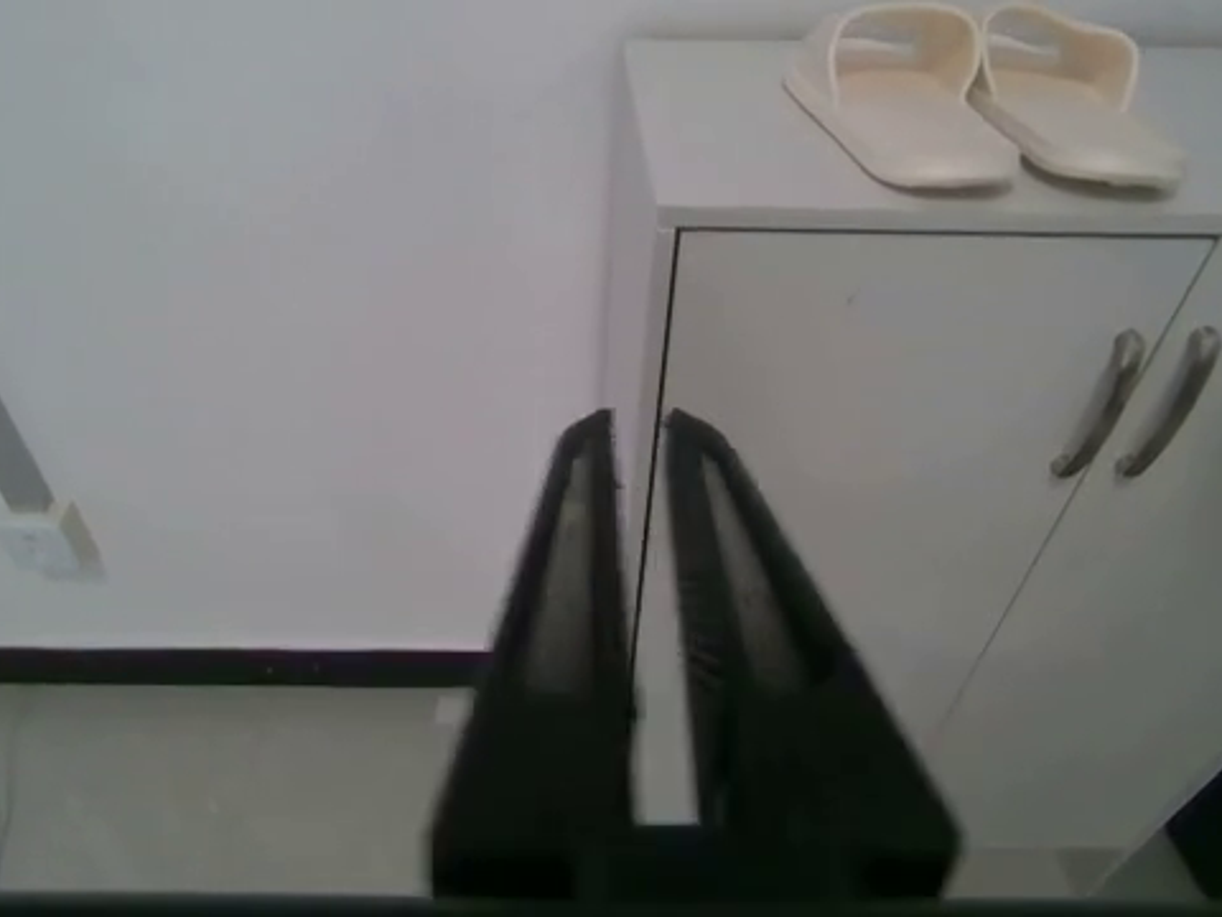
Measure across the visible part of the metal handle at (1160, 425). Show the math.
Physical size ≈ 8.1 cm
Endpoints: (1130, 478), (1215, 330)
Apparent size = √((1215 - 1130)² + (478 - 330)²) = 171 px
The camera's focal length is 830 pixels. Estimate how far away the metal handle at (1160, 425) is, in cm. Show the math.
Distance from the camera = focal length × physical size / apparent size = 830 × 8.1 / 171 = 39.3 cm
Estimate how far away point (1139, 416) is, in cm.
39.9
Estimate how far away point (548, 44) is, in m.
0.521
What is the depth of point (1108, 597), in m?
0.496
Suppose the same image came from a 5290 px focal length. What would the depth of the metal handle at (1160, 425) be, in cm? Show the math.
Distance from the camera = focal length × physical size / apparent size = 5290 × 8.1 / 171 = 250.6 cm
